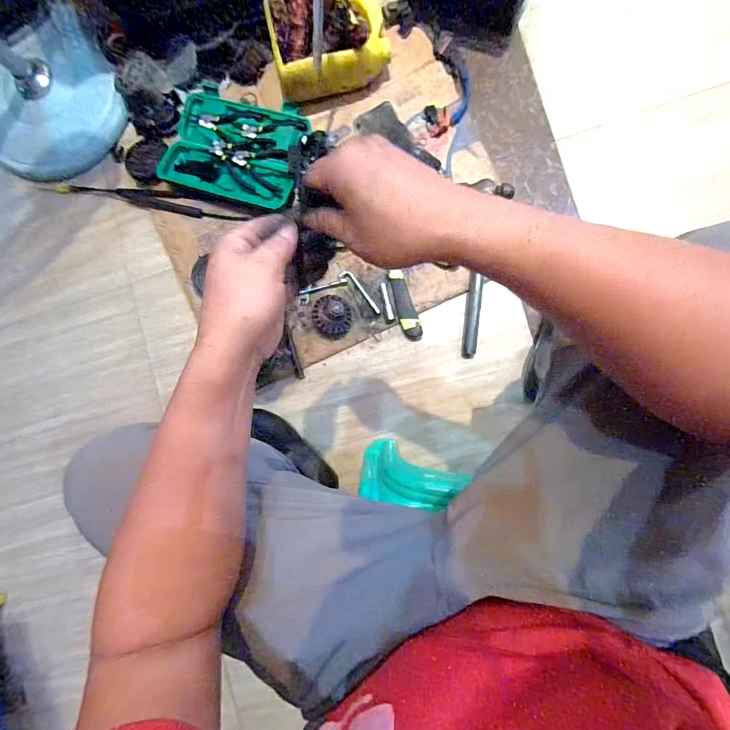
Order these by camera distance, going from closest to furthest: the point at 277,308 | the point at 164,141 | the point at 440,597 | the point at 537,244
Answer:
the point at 537,244
the point at 277,308
the point at 440,597
the point at 164,141

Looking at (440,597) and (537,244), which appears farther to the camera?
(440,597)

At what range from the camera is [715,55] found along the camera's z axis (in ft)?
2.588

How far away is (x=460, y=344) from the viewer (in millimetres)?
760

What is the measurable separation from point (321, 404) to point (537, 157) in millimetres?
655

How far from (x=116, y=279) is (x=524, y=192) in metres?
0.898

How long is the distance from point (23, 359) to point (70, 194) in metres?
0.409

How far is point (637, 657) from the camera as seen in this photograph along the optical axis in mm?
299

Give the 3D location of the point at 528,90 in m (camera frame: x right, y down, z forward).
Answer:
(0.329, -0.553, 0.754)

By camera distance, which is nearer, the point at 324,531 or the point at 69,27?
the point at 324,531

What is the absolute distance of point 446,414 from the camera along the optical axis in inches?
29.72

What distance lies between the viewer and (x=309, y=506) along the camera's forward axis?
37.9 cm

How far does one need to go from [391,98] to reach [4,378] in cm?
110.2

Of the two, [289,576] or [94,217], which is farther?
[94,217]

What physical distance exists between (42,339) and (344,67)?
902 mm

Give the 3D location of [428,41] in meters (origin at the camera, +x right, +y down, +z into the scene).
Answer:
(0.131, -0.667, 0.770)

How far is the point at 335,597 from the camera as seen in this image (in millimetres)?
381

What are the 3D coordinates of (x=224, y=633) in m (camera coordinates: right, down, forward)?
(-0.128, 0.245, 0.342)

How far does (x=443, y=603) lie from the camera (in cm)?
34.4

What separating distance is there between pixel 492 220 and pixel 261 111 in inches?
32.44

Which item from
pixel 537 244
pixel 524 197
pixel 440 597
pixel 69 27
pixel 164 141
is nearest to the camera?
pixel 537 244

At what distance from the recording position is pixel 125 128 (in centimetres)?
87.9

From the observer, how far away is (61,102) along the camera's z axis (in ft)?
2.828
